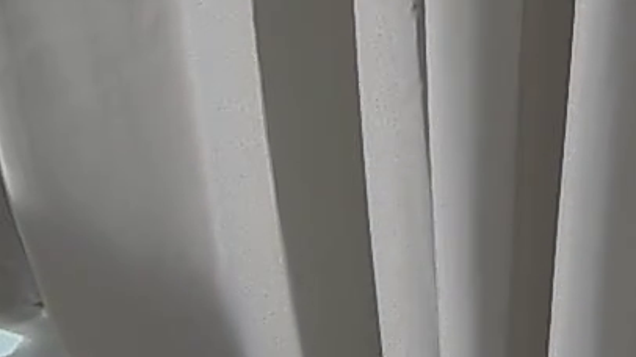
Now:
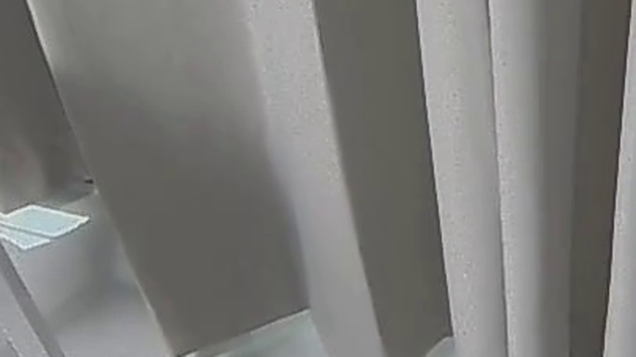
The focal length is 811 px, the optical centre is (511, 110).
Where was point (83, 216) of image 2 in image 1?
[29, 337]
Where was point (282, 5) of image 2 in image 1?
[236, 149]
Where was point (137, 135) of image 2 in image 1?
[91, 264]
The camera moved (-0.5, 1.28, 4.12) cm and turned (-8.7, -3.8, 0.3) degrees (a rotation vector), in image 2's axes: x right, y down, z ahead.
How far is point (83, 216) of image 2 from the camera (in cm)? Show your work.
In image 1: (29, 337)
Lens distortion: too large to triangulate
Estimated depth ≈ 97.2 cm
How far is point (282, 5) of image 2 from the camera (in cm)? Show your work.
In image 1: (236, 149)
Lens distortion: too large to triangulate
Estimated depth ≈ 51.7 cm
